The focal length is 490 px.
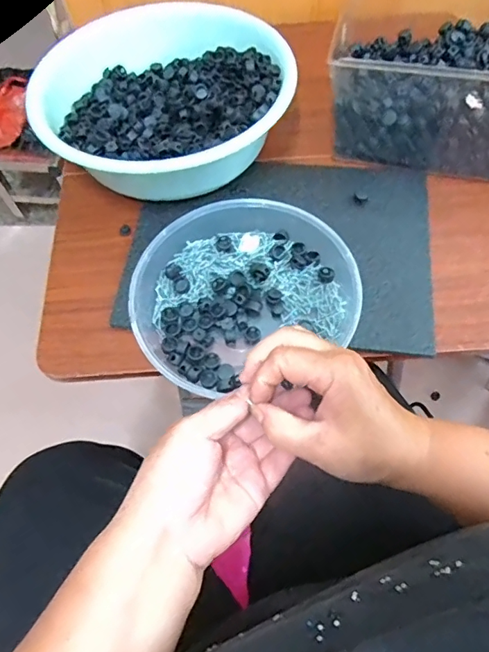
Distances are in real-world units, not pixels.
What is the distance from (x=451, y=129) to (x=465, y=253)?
0.483ft

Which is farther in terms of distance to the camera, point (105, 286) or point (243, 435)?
point (105, 286)

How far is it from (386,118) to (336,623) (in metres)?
0.55

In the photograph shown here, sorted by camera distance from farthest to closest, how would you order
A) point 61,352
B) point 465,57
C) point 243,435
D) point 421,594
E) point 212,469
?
point 465,57 > point 61,352 > point 243,435 > point 212,469 > point 421,594

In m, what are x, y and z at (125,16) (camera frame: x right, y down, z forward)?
(-0.163, -0.424, 0.677)

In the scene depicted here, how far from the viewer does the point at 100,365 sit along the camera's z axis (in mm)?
522

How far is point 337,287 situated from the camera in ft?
1.72

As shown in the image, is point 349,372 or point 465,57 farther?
point 465,57

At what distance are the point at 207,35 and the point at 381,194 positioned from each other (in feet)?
1.13

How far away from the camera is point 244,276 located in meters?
0.53

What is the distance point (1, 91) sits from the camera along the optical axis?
1.28m

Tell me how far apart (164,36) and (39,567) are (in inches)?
27.18

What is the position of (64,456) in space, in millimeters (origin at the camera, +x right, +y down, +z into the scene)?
(-199, 145, 538)

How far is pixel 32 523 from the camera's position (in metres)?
0.48

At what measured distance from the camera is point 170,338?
0.51 meters

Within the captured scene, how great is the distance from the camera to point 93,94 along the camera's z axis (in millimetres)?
685

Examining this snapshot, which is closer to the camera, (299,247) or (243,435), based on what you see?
(243,435)

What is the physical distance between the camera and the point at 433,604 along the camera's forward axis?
177mm

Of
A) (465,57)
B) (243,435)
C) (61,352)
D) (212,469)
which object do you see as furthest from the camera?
(465,57)

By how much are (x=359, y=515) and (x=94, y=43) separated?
0.69 metres

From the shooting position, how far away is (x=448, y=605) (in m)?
0.17

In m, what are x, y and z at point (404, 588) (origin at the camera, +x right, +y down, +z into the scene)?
(0.065, 0.107, 0.196)

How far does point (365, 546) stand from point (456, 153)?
1.514 feet
